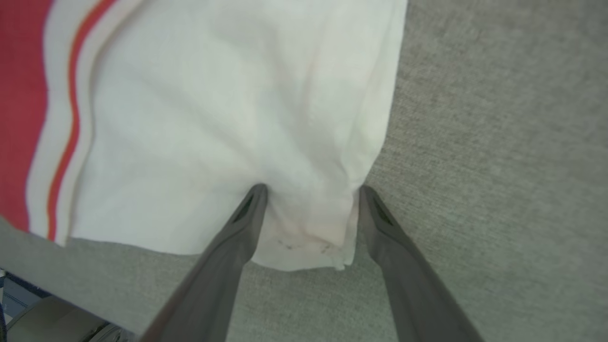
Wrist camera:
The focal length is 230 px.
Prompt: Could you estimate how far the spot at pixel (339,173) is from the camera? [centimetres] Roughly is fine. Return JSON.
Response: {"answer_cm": 11}

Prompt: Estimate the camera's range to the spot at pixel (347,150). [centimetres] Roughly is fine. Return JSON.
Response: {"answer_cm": 10}

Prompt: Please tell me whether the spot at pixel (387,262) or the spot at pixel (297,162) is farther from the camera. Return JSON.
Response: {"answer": "spot at pixel (297,162)"}

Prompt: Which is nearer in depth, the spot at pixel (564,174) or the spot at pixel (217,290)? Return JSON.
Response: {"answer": "spot at pixel (217,290)"}

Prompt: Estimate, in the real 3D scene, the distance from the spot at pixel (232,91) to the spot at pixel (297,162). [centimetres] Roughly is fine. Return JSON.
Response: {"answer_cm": 4}

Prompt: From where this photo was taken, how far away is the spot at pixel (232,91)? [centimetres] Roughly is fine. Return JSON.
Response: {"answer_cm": 10}

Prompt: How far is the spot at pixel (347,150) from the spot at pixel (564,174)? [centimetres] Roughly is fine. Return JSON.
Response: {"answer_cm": 8}

